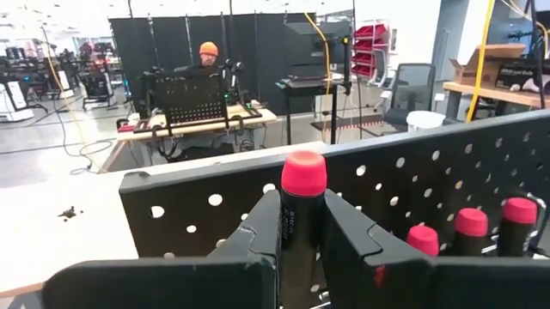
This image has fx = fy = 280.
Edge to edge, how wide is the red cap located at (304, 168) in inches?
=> 0.5
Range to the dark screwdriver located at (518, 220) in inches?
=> 6.1
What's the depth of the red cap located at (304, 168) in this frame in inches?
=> 3.3
